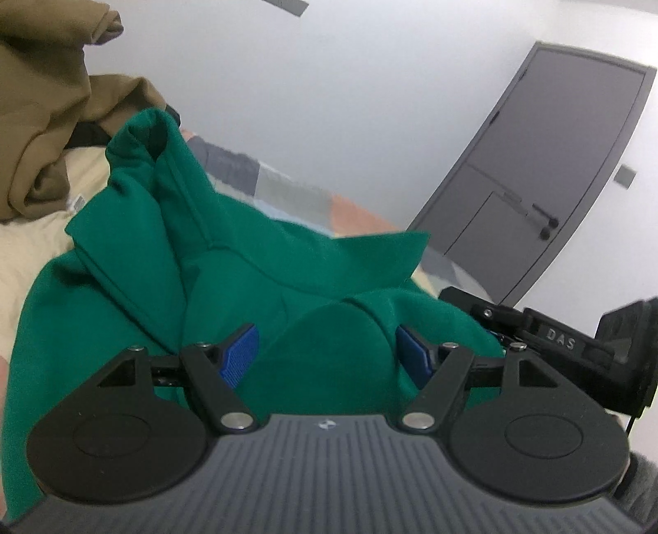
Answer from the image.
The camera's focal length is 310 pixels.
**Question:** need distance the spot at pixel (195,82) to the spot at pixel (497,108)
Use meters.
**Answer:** Approximately 1.747 m.

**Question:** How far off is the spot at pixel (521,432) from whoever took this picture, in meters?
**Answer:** Approximately 0.049 m.

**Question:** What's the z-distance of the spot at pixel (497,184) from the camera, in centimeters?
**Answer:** Approximately 143.5 cm.

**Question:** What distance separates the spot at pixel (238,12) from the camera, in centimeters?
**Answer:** Approximately 106.6 cm.

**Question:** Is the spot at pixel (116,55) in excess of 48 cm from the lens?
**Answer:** Yep.

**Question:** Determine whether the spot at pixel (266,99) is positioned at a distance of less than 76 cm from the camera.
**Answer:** Nope.

